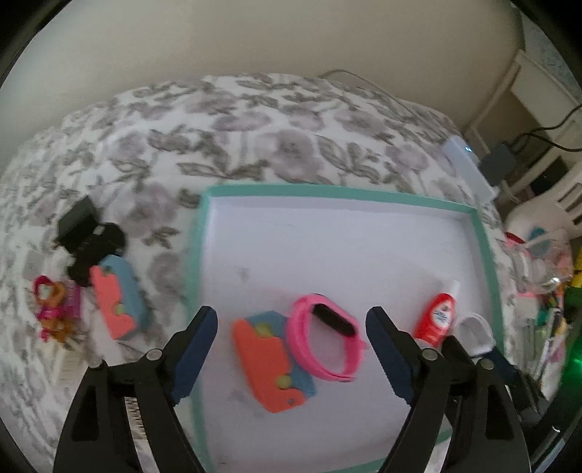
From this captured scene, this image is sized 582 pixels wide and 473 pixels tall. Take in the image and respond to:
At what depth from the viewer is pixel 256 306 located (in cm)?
16.0

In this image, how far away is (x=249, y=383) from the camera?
0.127 metres

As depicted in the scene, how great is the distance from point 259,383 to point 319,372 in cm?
3.8

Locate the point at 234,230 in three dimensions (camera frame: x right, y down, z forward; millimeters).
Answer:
(-45, -16, 179)

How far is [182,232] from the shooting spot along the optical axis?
6.97 inches

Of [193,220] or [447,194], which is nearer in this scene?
[193,220]

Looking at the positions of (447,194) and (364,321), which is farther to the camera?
(447,194)

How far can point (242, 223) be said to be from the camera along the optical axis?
0.181m

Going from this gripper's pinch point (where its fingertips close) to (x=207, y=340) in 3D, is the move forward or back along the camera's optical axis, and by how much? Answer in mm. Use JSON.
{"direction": "back", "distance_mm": 38}

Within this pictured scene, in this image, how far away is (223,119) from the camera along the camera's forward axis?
231 millimetres

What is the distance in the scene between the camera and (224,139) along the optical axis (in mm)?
215

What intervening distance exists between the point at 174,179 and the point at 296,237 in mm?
128

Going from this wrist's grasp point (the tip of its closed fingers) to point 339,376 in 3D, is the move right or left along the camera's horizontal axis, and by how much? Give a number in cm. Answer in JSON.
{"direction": "right", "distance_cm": 3.0}

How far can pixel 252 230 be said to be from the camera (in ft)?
0.591

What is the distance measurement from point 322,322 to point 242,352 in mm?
63

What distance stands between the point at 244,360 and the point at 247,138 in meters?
0.211

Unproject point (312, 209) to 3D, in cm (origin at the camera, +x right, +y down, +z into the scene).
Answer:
(2.0, -3.5, 19.2)

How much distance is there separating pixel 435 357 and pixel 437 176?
26.1cm

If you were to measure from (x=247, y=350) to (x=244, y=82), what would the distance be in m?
0.355

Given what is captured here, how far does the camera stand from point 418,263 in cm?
18.6

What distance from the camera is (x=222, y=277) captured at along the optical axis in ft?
0.540

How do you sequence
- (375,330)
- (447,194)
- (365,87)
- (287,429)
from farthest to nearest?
1. (365,87)
2. (447,194)
3. (287,429)
4. (375,330)

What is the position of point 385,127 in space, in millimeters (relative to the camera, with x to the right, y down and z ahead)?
(133, -171, 257)

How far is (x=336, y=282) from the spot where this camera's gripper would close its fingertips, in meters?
0.056

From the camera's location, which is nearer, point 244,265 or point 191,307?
point 191,307

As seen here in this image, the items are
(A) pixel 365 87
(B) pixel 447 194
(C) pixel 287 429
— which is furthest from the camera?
(A) pixel 365 87

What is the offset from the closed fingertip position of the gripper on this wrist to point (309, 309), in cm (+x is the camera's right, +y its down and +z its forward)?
(1.2, 0.2, 0.5)
